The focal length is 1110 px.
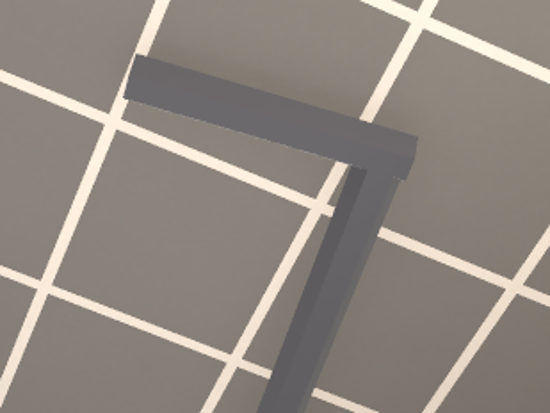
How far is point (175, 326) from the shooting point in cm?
14.0

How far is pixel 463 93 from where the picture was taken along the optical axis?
4.72 inches

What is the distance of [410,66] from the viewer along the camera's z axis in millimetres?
119

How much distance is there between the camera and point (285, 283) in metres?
0.135

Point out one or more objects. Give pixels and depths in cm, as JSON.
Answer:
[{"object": "hex key", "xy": [326, 278], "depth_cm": 12.8}]

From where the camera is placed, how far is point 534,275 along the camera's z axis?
132mm

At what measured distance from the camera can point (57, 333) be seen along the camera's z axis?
14.1cm

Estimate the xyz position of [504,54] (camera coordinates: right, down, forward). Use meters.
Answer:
(0.024, -0.016, 0.117)

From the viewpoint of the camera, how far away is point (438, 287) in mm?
134

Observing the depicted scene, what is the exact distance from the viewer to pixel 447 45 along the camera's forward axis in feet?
0.384
